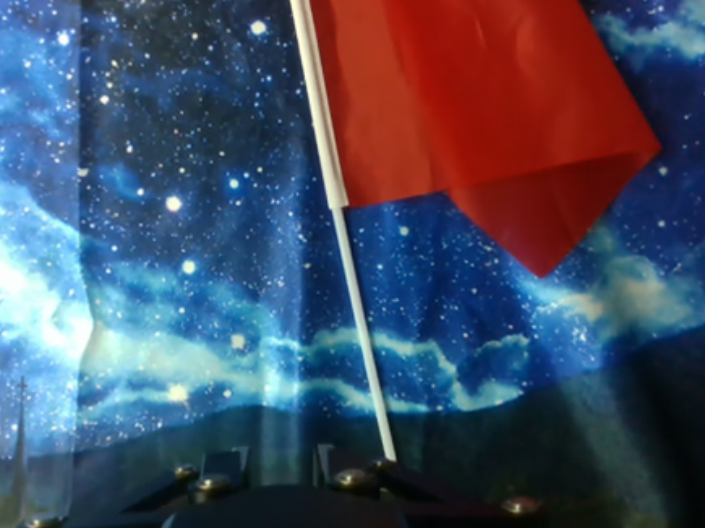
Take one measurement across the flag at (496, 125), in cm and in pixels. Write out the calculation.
Real size ≈ 17.0 cm
Endpoints: (333, 125), (647, 125)
Size in pixels = 647 - 333 = 314 px
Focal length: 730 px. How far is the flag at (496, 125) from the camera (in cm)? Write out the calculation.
Distance from the camera = focal length * real size / size in pixels = 730 * 17.0 / 314 = 39.5 cm
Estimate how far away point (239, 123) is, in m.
0.423
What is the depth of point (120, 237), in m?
0.431
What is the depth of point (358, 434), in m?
0.421
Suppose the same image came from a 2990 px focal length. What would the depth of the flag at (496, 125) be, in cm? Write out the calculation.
Distance from the camera = focal length * real size / size in pixels = 2990 * 17.0 / 314 = 161.9 cm
